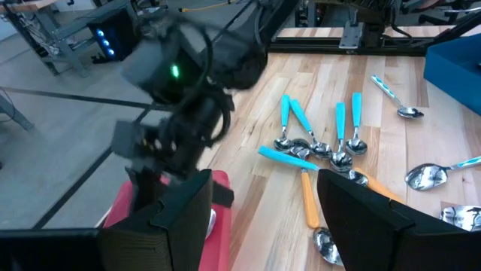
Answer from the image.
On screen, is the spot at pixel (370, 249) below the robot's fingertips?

yes

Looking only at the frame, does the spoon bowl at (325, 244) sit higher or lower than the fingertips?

lower

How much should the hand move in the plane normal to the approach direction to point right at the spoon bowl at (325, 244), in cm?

10.5 right; 20.2 down

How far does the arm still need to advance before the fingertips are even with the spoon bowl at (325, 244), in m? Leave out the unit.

0.174

